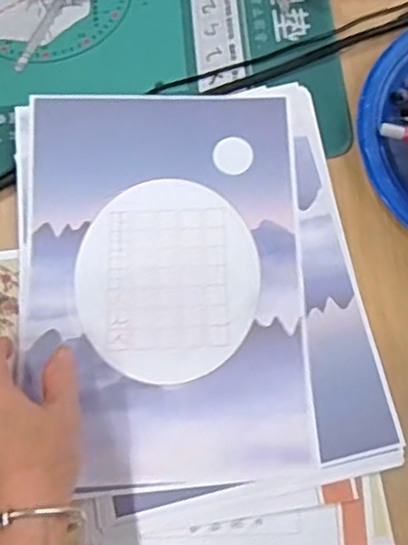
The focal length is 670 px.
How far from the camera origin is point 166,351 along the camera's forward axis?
0.484m

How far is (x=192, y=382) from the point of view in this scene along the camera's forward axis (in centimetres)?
47.8

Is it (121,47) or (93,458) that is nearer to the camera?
(93,458)

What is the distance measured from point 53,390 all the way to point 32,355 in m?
0.076

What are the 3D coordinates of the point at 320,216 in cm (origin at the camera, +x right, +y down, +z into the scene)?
(9.0, -4.3, 50.5)

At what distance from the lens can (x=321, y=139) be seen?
51.9 cm

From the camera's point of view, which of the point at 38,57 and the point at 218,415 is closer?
the point at 218,415

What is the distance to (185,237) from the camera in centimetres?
50.6

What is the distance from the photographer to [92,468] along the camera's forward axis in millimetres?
463

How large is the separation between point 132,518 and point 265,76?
1.133ft

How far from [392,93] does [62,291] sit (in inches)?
11.84

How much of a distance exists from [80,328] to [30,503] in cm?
15.2

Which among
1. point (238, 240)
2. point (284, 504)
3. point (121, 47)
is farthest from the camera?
point (121, 47)

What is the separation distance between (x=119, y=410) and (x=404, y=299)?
0.220m

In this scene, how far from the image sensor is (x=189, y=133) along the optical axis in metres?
0.521

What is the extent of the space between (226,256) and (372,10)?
0.840 feet

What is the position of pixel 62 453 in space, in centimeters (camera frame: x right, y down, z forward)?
(-7.8, 10.0, 38.7)

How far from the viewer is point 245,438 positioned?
1.533 feet

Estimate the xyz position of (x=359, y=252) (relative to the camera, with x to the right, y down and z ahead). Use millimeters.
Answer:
(118, -16, 499)

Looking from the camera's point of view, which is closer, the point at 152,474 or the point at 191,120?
the point at 152,474

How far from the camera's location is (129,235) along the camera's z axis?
508 millimetres

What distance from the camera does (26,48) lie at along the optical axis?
55.4cm

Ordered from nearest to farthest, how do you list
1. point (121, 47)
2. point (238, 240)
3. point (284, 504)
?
point (284, 504) < point (238, 240) < point (121, 47)
